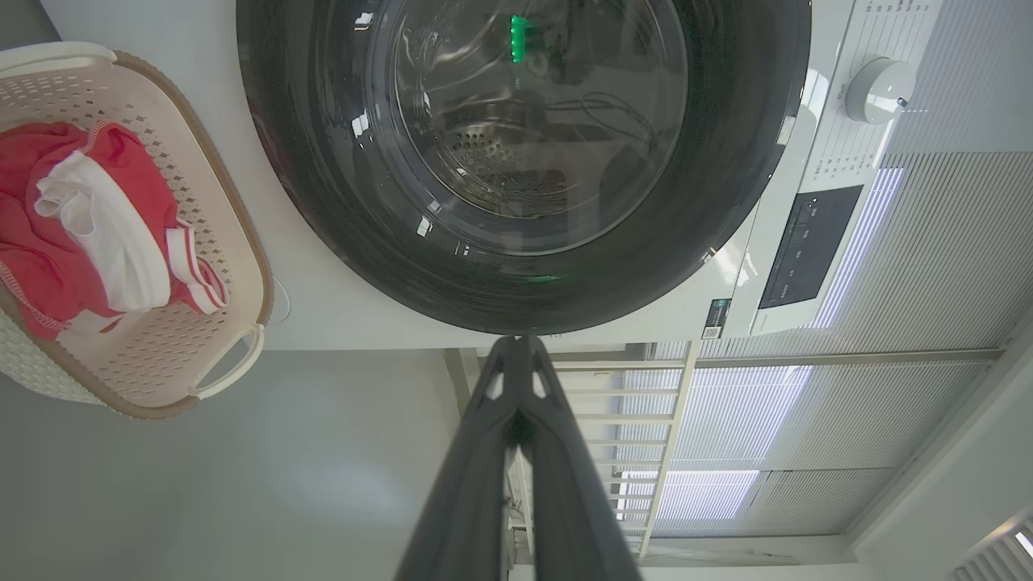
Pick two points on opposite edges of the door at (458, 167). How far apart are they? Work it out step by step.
Actual size ≈ 48.2 cm
Opposite edges: (273, 167), (773, 167)
Size in the image = 773 - 273 = 500 px
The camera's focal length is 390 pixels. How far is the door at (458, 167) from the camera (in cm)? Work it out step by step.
Distance from the camera = focal length · actual size / size in the image = 390 · 48.2 / 500 = 37.6 cm
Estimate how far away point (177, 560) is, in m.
0.486
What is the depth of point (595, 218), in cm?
44.1
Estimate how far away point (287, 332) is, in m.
0.566
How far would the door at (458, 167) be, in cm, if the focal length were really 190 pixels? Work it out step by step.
Distance from the camera = focal length · actual size / size in the image = 190 · 48.2 / 500 = 18.3 cm
